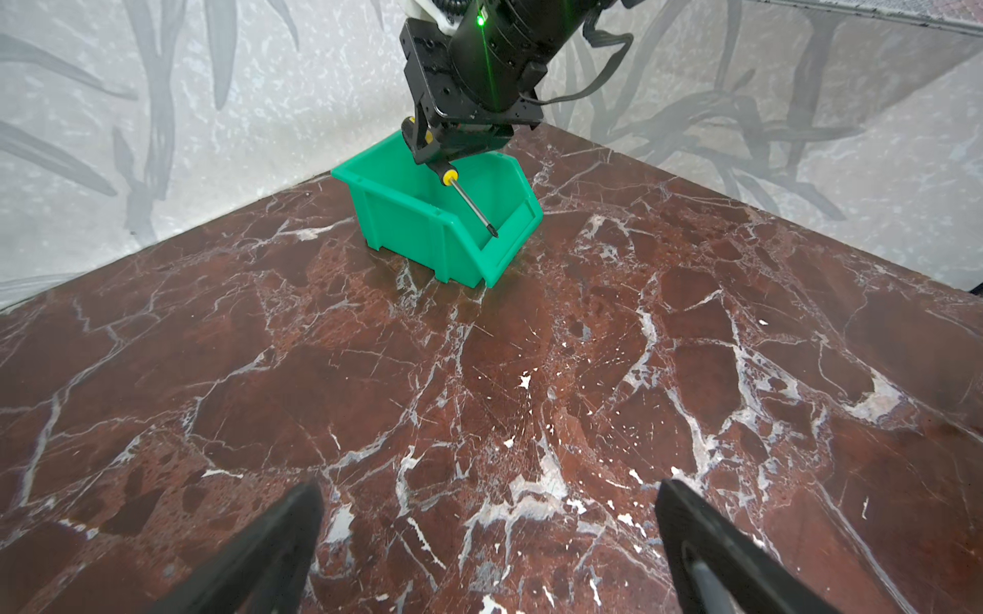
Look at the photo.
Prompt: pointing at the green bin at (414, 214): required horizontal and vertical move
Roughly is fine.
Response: 64 mm left, 16 mm up

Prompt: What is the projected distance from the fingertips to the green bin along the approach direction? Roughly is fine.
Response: 252 mm

